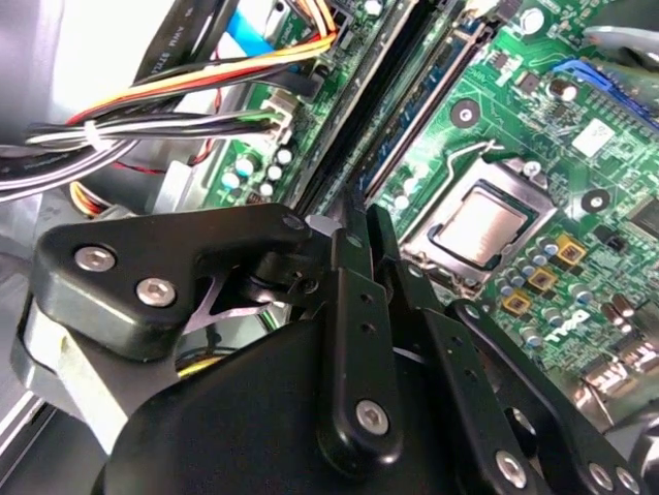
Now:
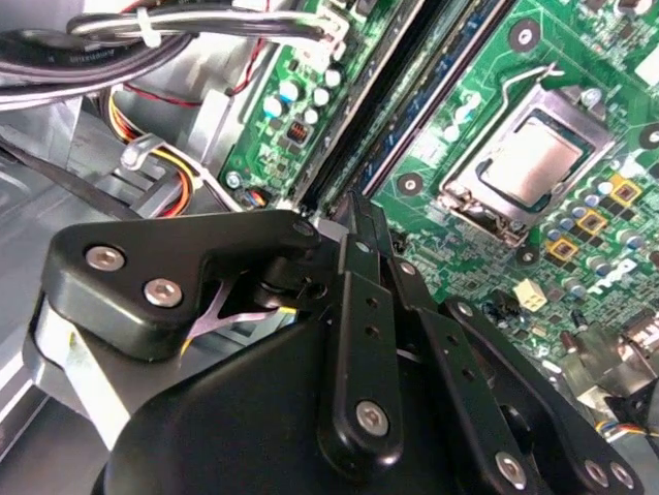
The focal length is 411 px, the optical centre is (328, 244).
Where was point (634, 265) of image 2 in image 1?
[587, 315]
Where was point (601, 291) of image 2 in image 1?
[558, 339]
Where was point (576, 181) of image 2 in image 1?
[525, 242]
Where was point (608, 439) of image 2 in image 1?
hidden
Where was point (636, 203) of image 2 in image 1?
[584, 260]
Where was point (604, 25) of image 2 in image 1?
[538, 105]
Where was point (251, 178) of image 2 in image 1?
hidden
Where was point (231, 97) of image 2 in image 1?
[193, 167]
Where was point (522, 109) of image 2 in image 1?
[467, 179]
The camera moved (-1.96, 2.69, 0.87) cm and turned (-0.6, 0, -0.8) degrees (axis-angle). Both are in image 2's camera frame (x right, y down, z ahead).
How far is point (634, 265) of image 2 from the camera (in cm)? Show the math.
Same point in image 1: (587, 315)
Lens distortion: small
Without the rotation = (587, 315) rotated by (0.6, 0, 0.8) degrees = (586, 314)
Parallax in y = 314 − 265 = 49 px
Pixels from centre = 314 − 244 = 70 px
Depth = (focal length × move down − pixels from centre × move ahead) ÷ parallax = (411 × 2.69 − 70 × 0.87) ÷ 49 = (1105.59 − 60.9) ÷ 49 = 1044.69 ÷ 49 = 21.3 cm
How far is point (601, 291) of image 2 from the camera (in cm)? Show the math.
Same point in image 1: (558, 339)
Lens distortion: small
Without the rotation = (558, 339) rotated by (0.6, 0, 0.8) degrees = (556, 338)
Parallax in y = 338 − 291 = 47 px
Pixels from centre = 338 − 244 = 94 px
Depth = (focal length × move down − pixels from centre × move ahead) ÷ parallax = (411 × 2.69 − 94 × 0.87) ÷ 47 = (1105.59 − 81.78) ÷ 47 = 1023.81 ÷ 47 = 21.8 cm
